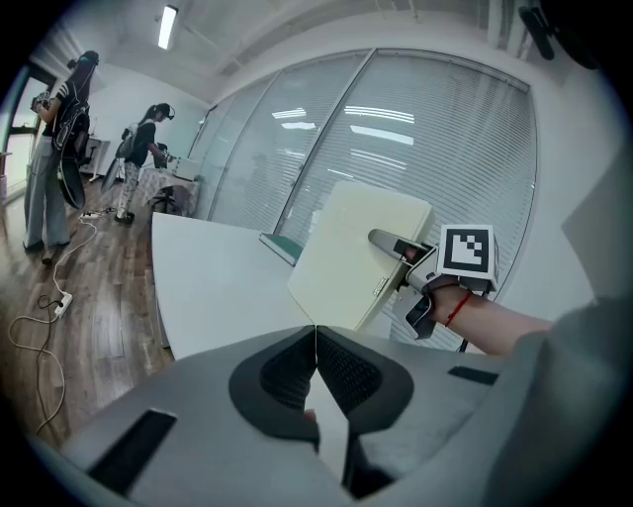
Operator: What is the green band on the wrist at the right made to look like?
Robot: The band on that wrist is red, not green, and it looks like a thin cord.
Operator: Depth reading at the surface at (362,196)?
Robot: 29.3cm
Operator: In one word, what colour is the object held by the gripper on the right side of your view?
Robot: Cream
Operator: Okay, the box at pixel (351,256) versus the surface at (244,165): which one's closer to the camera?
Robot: the box at pixel (351,256)
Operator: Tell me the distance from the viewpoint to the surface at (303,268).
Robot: 38.0cm
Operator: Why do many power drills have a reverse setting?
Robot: It lets the drill back screws out or free a stuck bit.
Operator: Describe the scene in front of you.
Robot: You are looking over a white table in a bright room with a wooden floor and a wall of large windows covered by blinds. A hand-held gripper with a black-and-white marker cube reaches in from the right, next to a flat, cream-coloured object. Two people stand on the far left, and a white cable with a power strip runs across the floor.
